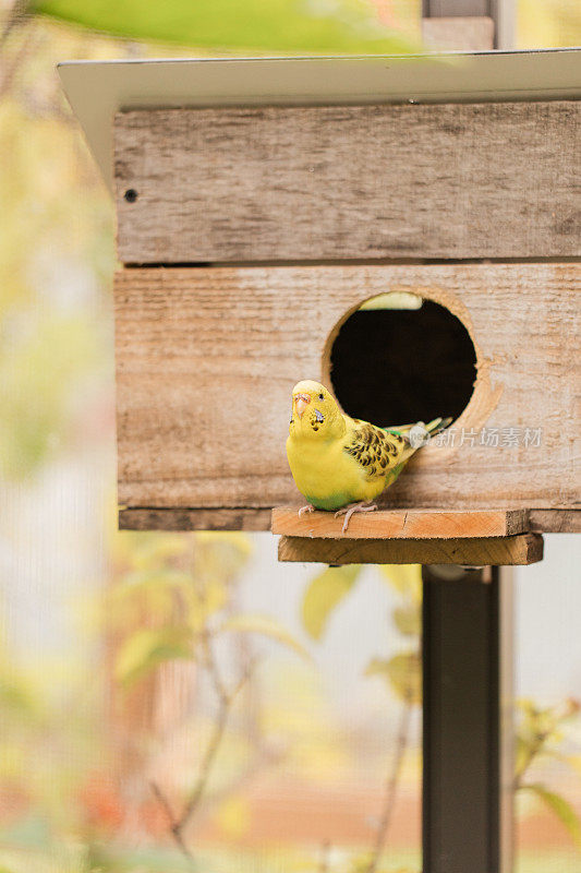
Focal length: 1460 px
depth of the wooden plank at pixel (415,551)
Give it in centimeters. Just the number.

107.8

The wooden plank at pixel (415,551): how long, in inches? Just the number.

7.7

